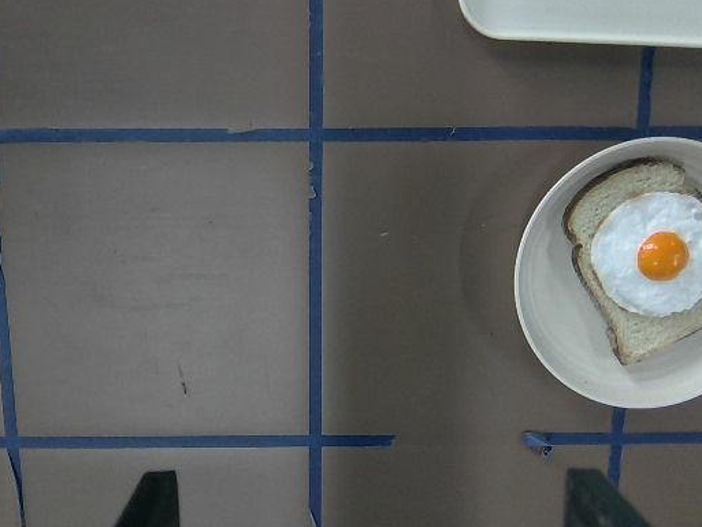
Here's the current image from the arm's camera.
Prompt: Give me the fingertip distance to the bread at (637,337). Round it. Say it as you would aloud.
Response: Fifteen inches

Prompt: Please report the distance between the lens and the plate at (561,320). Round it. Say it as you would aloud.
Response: Nineteen inches

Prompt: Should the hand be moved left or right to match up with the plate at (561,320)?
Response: Right

